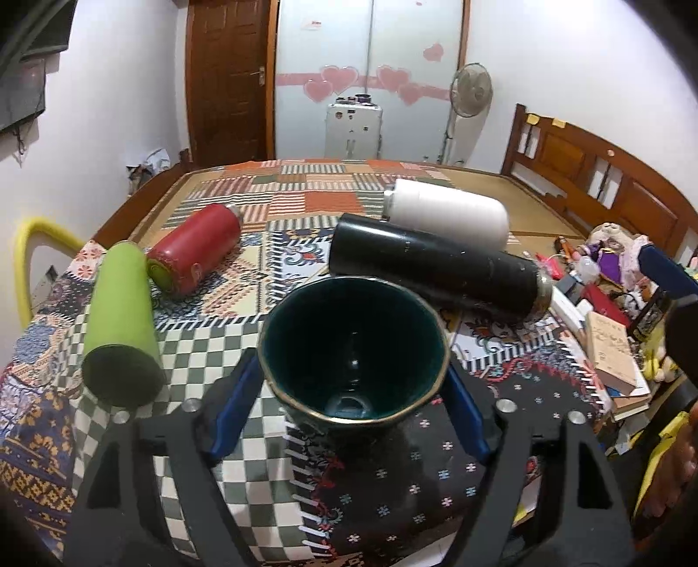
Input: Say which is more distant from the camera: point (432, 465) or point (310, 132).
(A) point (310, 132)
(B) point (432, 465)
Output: A
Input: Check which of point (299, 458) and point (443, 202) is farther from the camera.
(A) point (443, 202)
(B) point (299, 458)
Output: A
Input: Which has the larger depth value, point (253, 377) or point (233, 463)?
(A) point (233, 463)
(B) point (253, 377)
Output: A
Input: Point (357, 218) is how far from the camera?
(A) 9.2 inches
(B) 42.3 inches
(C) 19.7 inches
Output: A
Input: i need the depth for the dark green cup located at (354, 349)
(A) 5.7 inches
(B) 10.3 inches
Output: A
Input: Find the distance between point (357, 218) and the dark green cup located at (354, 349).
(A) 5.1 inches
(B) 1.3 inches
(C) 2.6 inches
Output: A
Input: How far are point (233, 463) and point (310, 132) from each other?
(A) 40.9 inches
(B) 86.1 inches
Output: B
